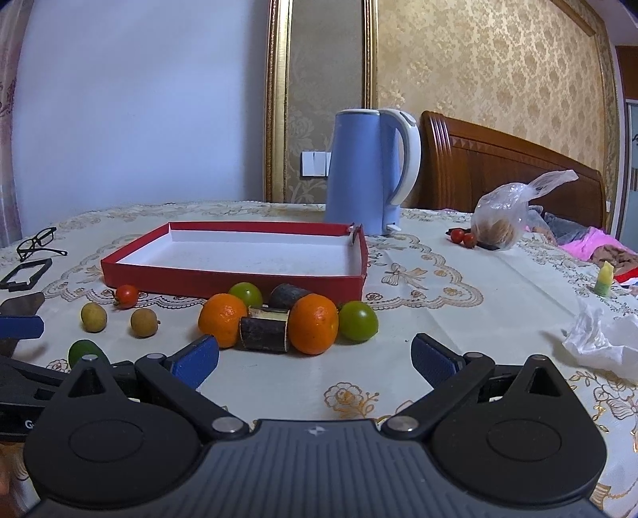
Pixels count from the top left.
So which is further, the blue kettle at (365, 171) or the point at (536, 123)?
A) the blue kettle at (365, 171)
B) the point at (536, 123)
B
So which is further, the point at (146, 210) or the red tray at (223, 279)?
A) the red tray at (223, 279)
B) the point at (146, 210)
B
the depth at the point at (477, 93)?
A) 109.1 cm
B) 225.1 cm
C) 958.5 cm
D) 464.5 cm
A
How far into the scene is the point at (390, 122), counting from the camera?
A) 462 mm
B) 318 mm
A
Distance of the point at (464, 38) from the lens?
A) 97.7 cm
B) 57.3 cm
A
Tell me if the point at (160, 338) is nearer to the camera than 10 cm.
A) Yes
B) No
B
